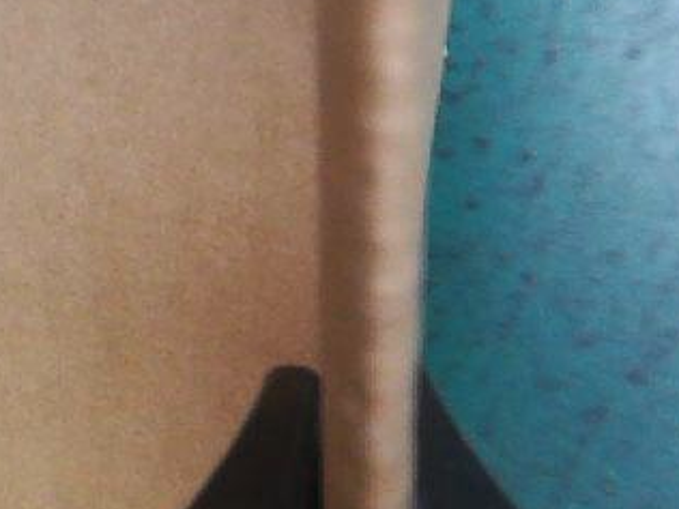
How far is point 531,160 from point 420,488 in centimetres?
13.0

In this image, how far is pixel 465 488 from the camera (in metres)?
0.094

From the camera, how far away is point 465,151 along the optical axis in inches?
8.49

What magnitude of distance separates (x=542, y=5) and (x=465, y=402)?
3.21 inches

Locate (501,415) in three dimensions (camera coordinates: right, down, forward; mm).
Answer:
(32, 32, 215)

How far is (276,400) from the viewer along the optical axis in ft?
0.359

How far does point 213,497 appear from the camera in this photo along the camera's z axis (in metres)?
0.092

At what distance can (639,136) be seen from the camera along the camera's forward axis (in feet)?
0.680

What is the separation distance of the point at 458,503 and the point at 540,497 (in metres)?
0.128

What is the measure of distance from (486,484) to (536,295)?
0.396 feet

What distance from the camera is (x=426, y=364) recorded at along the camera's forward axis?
21.8cm

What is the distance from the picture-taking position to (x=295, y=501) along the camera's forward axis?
0.299 feet

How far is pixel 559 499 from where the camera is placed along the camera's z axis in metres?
0.212

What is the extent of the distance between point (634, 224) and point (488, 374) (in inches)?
1.63

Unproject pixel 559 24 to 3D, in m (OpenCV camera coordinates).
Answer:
(0.044, -0.046, 0.211)

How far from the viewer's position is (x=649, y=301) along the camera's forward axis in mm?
207

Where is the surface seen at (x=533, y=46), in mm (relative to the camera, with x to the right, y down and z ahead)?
(39, -42, 212)
